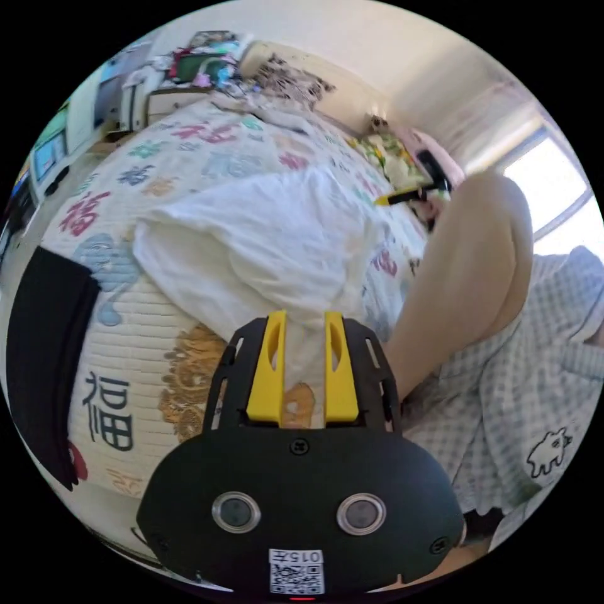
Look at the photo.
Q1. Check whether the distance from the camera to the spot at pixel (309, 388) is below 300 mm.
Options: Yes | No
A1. Yes

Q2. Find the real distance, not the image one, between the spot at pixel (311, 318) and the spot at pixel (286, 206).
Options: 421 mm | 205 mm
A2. 205 mm

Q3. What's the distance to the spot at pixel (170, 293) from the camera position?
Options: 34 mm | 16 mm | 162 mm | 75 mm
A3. 162 mm

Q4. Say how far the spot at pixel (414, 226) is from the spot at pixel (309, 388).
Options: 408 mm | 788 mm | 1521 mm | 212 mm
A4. 788 mm

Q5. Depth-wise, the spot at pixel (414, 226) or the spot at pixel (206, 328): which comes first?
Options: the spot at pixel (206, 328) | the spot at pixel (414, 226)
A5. the spot at pixel (206, 328)

